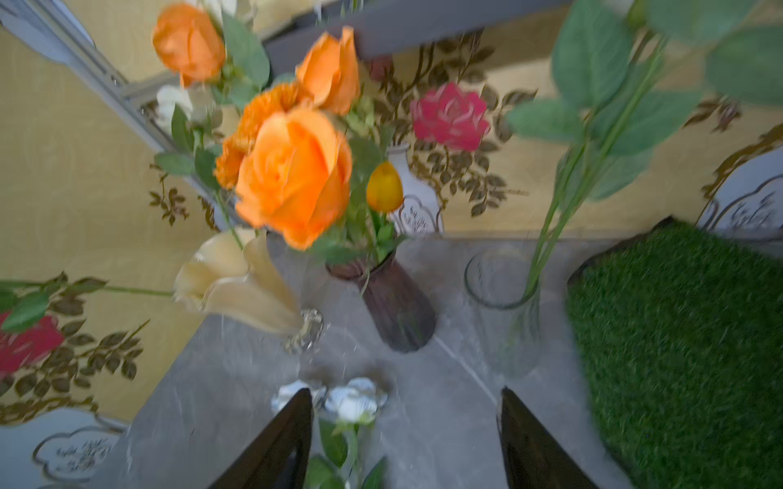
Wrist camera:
How far forward of the tool tip is the orange-yellow tulip located at (x=186, y=39), along the tool axis? Give it in m.
0.258 m

how far do I still have to push forward to be even with the yellow tulip located at (x=384, y=186)
Give it in m.
0.175 m

What direction, left or right, puts the gripper in line with the orange-yellow tulip located at (x=186, y=39)?
Left

